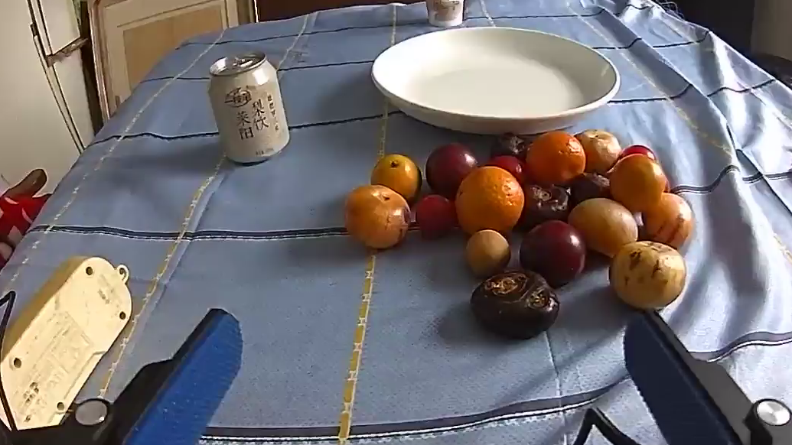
1. If one arm comes in from the left edge of the photo and another from the right, which arm is farther from the cream power strip, right or left?
A: left B: right
B: right
2. If the image were mirrored left to right before planning, on which side, left or right, would the cream power strip appear?
A: right B: left
A: right
